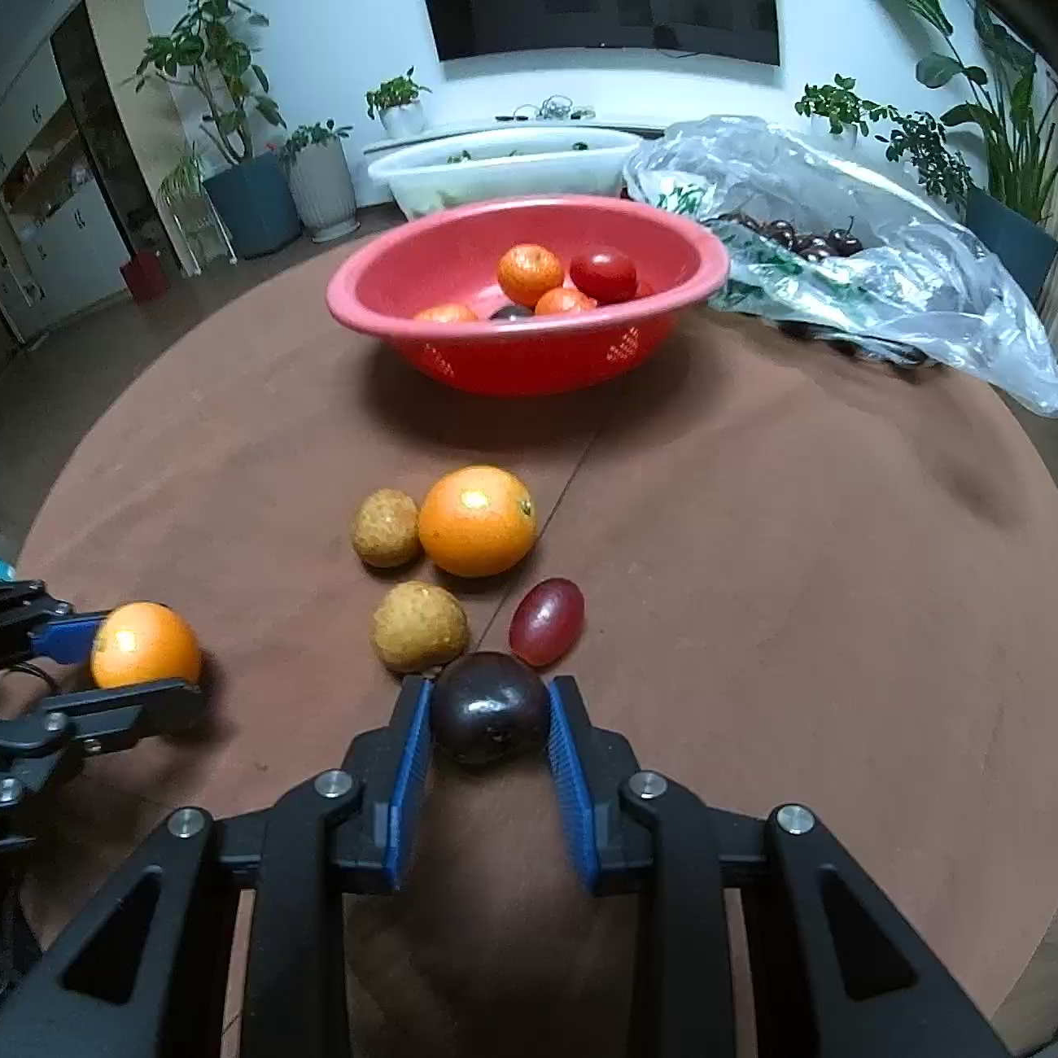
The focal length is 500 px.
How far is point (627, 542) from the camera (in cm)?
16.7
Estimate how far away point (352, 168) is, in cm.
169.2
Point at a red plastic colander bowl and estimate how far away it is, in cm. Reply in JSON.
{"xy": [526, 358], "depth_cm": 17.7}
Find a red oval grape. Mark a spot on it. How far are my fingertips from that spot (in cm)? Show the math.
Where the fingertips would meet: pixel (491, 703), depth ≈ 12.9 cm
Red oval grape: pixel (548, 620), depth ≈ 13.9 cm
Forward = object depth − fingertip depth = 13.9 − 12.9 = 1.0 cm
Right of the fingertips ≈ 1.6 cm
Down from the fingertips ≈ -2.1 cm
Total distance = √(forward² + right² + down²) = √(1.0² + 1.6² + (-2.1)²) = 2.8 cm
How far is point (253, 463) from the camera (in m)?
0.225
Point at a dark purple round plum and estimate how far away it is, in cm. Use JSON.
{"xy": [489, 717], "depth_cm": 11.1}
